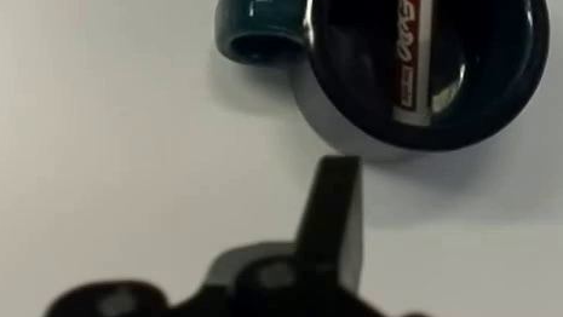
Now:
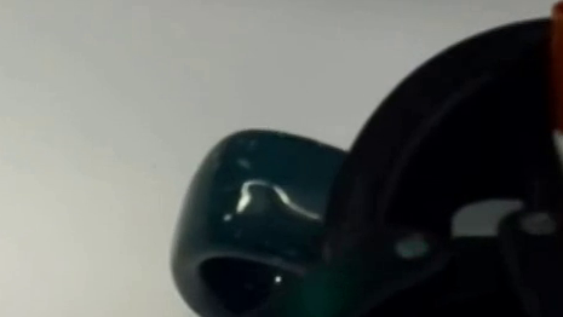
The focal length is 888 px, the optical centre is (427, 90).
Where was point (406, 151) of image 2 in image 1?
out of view
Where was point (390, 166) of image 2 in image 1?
out of view
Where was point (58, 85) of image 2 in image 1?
out of view
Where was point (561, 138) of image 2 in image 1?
out of view
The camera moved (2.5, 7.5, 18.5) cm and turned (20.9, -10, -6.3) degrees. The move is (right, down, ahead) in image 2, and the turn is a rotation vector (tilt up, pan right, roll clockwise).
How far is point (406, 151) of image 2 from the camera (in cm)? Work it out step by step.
Match in image 1: out of view, so can't triangulate
Estimated depth ≈ 15.8 cm
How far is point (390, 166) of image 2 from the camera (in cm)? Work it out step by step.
Match in image 1: out of view, so can't triangulate
Estimated depth ≈ 15.5 cm
